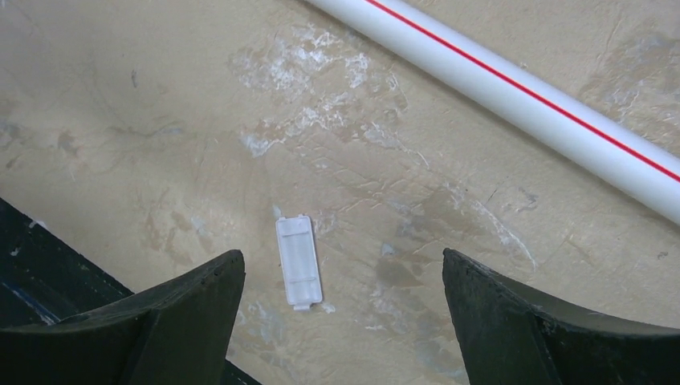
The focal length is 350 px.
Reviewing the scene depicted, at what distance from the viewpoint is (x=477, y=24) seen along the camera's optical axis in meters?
0.20

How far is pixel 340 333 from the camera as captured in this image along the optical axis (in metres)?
0.22

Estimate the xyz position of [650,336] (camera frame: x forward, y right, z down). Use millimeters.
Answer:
(43, 40, 19)

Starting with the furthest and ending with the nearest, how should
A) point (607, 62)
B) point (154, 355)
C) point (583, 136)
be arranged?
point (607, 62)
point (583, 136)
point (154, 355)

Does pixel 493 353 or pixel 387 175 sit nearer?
pixel 493 353

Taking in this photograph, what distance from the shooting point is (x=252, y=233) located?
0.23 m

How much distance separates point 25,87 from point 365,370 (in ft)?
1.12

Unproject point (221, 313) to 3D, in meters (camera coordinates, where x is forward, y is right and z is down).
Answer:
(0.112, -0.038, 0.039)

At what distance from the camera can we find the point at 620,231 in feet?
0.59

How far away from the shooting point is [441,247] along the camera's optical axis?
8.06 inches

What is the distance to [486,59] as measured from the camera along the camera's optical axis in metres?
0.17

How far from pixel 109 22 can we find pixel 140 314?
0.28 m

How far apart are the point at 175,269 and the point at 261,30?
17.7 cm

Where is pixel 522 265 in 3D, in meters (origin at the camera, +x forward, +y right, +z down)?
(0.194, 0.103, 0.042)

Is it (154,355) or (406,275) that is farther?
(406,275)

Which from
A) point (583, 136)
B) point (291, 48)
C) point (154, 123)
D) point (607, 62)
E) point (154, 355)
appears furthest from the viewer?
point (154, 123)

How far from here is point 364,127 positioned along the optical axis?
8.52 inches

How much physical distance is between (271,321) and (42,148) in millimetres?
233

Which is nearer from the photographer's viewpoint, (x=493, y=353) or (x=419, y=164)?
(x=493, y=353)

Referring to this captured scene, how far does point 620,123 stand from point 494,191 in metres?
0.07

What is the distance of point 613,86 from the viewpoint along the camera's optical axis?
183mm

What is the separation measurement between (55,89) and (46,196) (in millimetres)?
85

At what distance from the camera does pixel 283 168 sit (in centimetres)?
23.0
